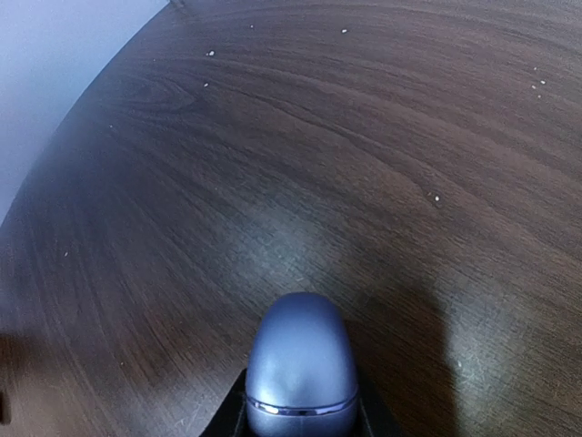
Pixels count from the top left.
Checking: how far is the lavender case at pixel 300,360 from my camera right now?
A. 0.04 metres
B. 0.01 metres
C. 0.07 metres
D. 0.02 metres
C

